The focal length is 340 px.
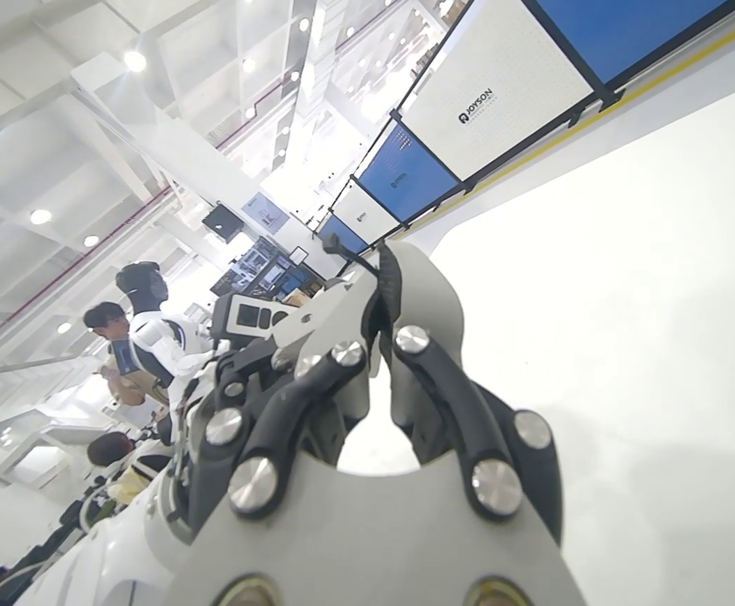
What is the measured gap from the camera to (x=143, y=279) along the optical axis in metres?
1.53

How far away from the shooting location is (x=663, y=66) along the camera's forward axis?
145.1cm

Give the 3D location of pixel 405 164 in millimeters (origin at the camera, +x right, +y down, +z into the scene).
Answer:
(417, -1418, 3044)

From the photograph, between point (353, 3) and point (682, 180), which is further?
point (353, 3)

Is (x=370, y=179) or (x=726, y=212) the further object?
(x=370, y=179)

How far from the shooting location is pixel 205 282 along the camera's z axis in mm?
6658

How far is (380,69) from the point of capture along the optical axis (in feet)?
21.61

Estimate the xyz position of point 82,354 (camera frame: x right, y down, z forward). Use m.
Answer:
(-5.838, 0.996, 6.955)

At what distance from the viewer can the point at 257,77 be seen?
20.475 feet

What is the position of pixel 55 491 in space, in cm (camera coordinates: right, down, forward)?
(-451.5, 270.8, 512.1)

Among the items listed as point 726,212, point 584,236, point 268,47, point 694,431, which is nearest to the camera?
point 694,431

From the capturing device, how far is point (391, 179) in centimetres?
331.2

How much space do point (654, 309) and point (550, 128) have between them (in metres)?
2.47

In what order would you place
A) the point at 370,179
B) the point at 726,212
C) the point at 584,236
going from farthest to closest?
the point at 370,179
the point at 584,236
the point at 726,212

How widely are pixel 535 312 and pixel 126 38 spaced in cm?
639.7

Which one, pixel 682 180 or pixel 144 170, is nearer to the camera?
pixel 682 180

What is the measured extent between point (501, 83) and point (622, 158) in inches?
88.39

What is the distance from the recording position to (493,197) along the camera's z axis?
2.19m

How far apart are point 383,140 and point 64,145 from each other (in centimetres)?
539.2

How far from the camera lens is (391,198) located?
358.0 centimetres

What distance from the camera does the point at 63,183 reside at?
17.573 ft

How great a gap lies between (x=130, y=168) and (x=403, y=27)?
21.108ft

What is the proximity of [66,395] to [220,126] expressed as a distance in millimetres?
6022
